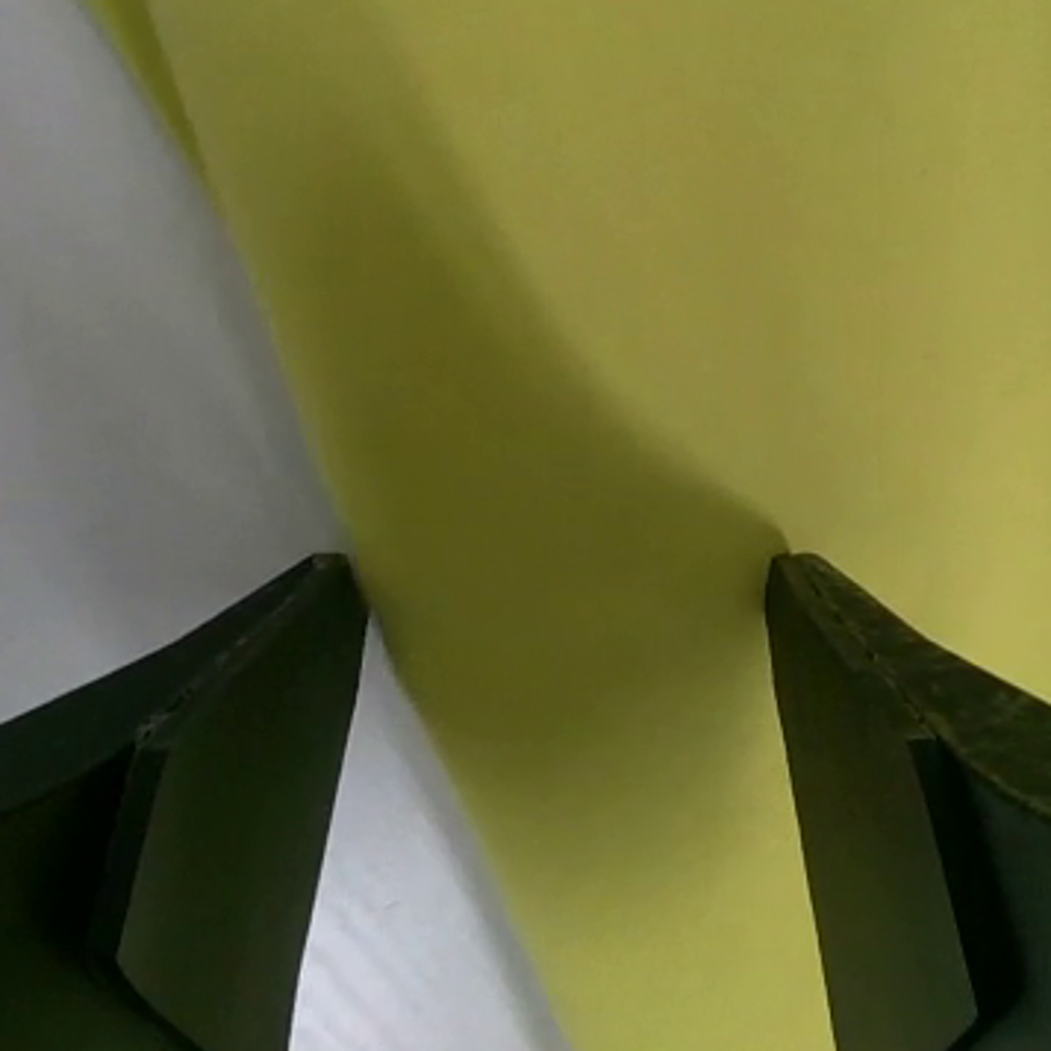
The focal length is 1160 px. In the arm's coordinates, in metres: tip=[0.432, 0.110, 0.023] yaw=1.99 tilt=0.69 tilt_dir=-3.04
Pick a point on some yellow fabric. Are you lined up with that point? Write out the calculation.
Yellow fabric: pixel (943, 157)
Where the gripper would land if lowered vertically: (552, 565)
Offset right in the image ≈ 0.051 m
Offset up in the image ≈ 0.053 m
Image right, in the arm's axes = (cos(yaw), sin(yaw)) = (cos(1.99), sin(1.99)) = (-0.407, 0.913)
Image up, in the arm's axes = (-sin(yaw), cos(yaw)) = (-0.913, -0.407)
Move = offset right × image right + offset up × image up = 0.051 × (-0.407, 0.913) + 0.053 × (-0.913, -0.407) = (-0.069, 0.025) m
Target = tip + move = (0.432, 0.110) + (-0.069, 0.025) = (0.363, 0.135) m
Distance to move = √((-0.069)² + 0.025²) = 0.073 m
Lined up (within 0.02 m)? 0.073 ≥ 0.02, so no
